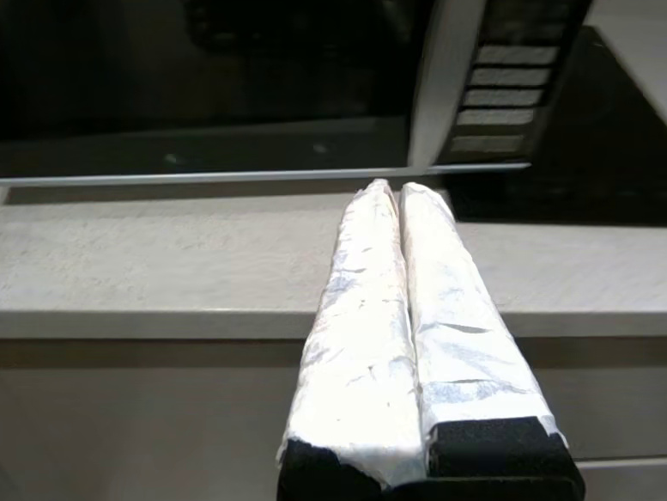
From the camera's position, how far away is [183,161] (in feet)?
1.579

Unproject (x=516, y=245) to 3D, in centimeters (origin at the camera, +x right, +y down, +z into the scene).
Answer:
(16.8, -0.5, 50.8)

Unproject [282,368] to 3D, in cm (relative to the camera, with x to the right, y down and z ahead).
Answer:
(-4.5, 10.5, 50.5)

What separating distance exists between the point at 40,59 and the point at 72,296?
0.179m

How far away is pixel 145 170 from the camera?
482mm

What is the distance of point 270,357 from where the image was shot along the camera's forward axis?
492 mm

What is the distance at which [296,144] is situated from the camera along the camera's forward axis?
481mm

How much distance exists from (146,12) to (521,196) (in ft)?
1.217

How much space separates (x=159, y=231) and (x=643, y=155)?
52.6 centimetres

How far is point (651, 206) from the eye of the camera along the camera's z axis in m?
0.555

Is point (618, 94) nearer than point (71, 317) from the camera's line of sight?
No

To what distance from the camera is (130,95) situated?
431 millimetres

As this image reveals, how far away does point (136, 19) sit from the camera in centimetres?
38.7

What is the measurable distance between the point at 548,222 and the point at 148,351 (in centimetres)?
38.3

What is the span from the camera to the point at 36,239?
47.8 centimetres

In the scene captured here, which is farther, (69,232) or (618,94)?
(618,94)

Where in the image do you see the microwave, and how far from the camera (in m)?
[203,49], 0.410 m
